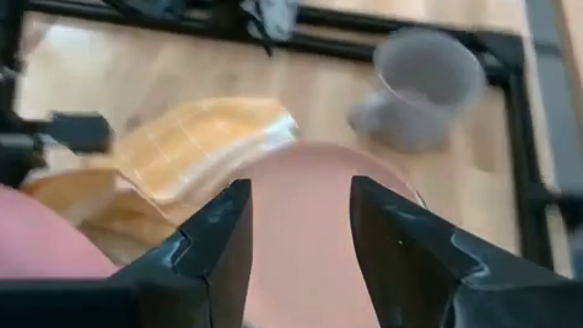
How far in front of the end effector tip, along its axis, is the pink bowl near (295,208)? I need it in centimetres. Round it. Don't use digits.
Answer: twenty-five centimetres
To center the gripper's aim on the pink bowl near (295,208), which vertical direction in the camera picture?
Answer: down
